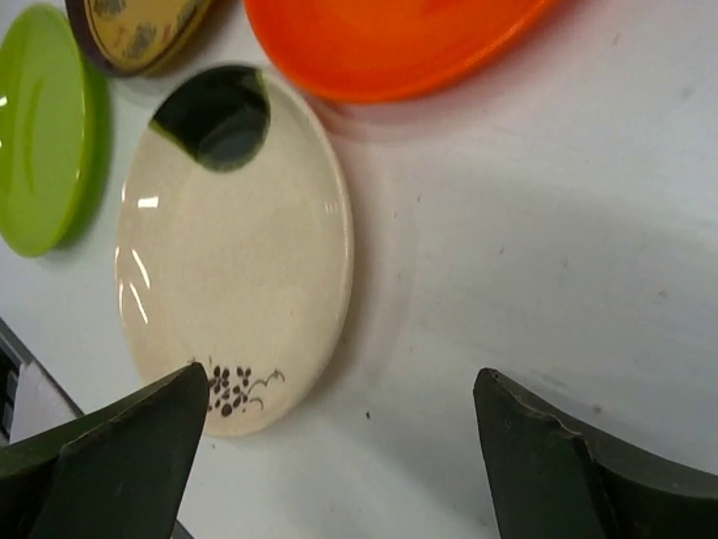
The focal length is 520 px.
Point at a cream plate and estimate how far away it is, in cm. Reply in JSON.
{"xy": [231, 248], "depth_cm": 22.7}
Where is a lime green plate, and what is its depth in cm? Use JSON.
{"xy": [34, 130], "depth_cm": 33.9}
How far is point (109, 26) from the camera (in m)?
0.270
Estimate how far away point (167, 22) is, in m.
0.247
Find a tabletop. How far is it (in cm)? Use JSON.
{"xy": [545, 235], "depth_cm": 14.4}
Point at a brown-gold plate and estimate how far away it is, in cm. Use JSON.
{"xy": [139, 25], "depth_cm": 25.9}
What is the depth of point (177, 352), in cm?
25.0
